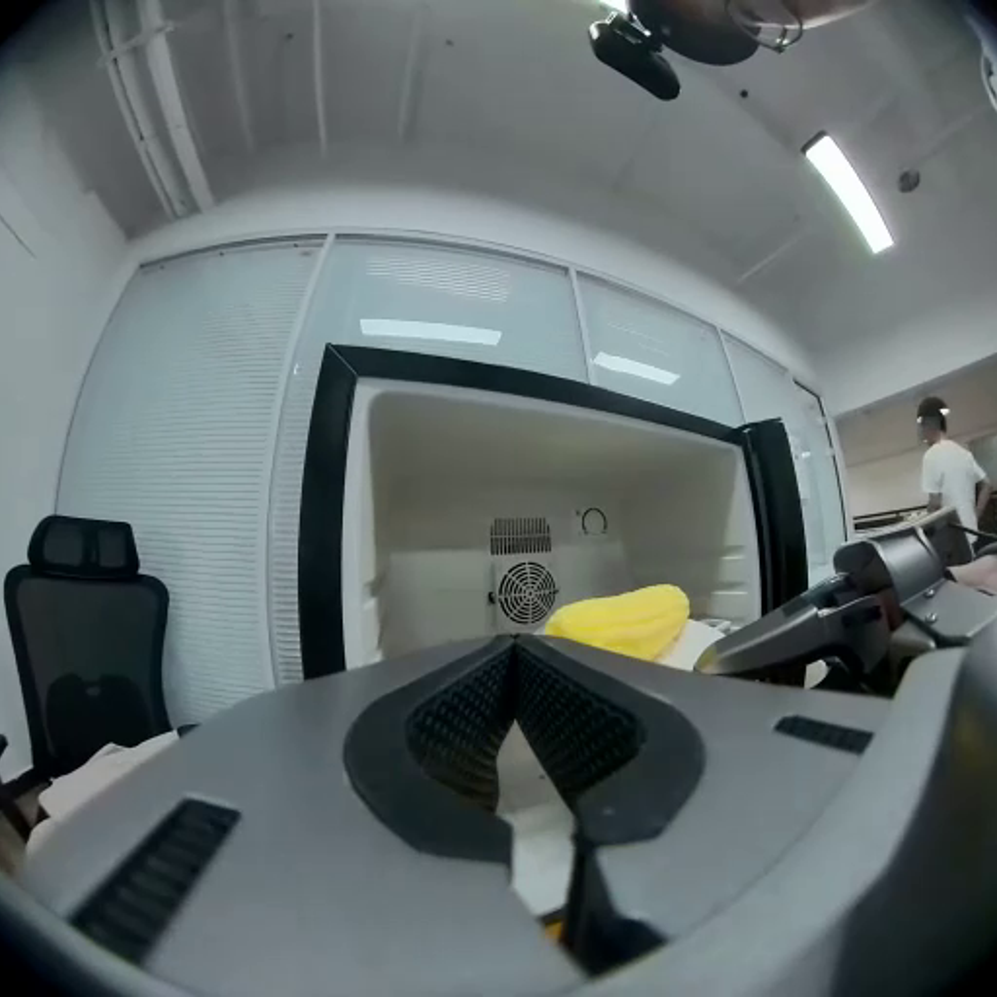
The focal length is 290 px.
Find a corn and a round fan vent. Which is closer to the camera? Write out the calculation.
Corn: at (637, 624), depth ≈ 16.9 cm
Round fan vent: at (524, 590), depth ≈ 35.1 cm
Depths: 16.9 < 35.1
Answer: corn
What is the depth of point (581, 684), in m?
0.072
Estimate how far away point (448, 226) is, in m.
1.020
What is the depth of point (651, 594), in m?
0.189
